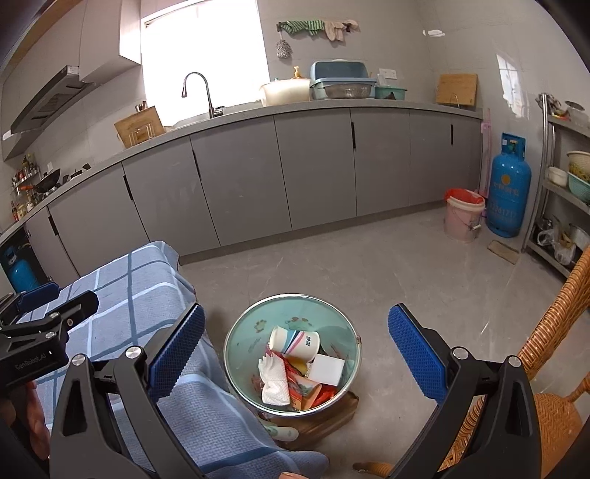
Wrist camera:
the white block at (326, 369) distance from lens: 0.359m
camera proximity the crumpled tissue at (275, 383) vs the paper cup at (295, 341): the crumpled tissue
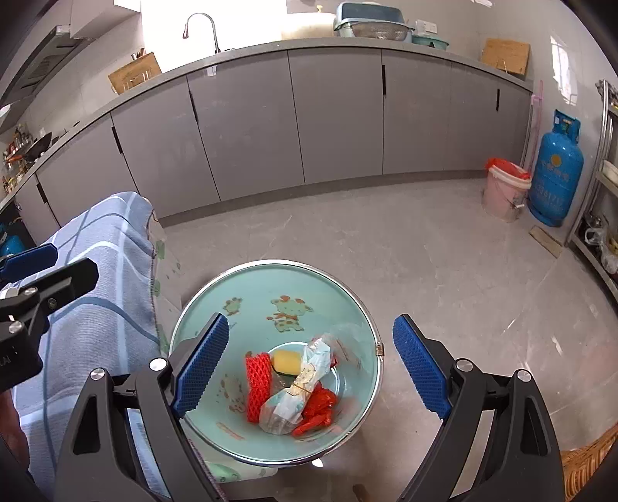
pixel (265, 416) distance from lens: 0.258m
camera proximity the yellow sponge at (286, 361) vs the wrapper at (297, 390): the wrapper
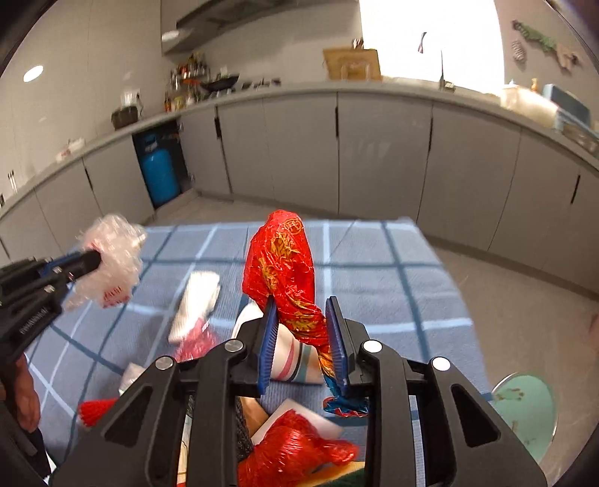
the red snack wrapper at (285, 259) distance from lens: 0.121m
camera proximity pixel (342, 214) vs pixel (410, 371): pixel (410, 371)
